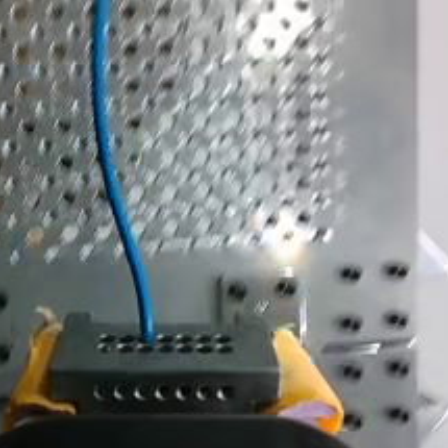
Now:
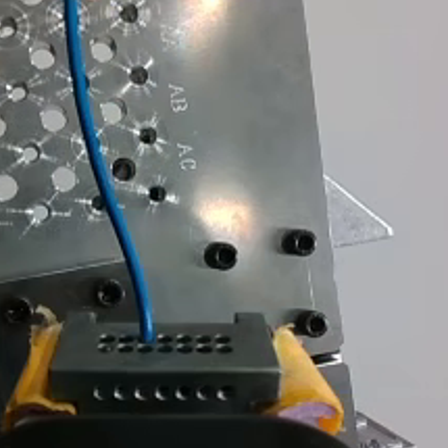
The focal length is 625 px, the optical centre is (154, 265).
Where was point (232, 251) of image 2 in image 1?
[358, 273]
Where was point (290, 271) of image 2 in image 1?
[390, 288]
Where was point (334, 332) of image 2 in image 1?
[412, 326]
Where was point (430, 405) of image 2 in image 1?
out of view
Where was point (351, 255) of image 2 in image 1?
[425, 282]
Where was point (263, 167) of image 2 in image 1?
[381, 226]
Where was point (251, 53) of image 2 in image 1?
[382, 161]
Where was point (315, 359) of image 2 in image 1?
[398, 342]
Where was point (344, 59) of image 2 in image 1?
[435, 164]
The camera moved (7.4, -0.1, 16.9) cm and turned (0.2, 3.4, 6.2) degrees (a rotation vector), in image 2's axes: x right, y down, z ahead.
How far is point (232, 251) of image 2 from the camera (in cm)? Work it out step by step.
Match in image 1: (358, 273)
Lens distortion: small
Without the rotation = (358, 273) rotated by (-0.2, -3.4, -6.2) degrees = (318, 255)
Disparity in x = 318 − 232 = 86 px
Pixels from centre = 318 − 154 = 164 px
Depth = (focal length × move right − pixels from centre × move ahead) / disparity = (625 × 7.4 − 164 × 16.9) / 86 = (4625 − 2771.6) / 86 = 1853.4 / 86 = 21.6 cm
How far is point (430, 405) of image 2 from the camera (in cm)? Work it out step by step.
Match in image 1: out of view, so can't triangulate
Estimated depth ≈ 27.6 cm
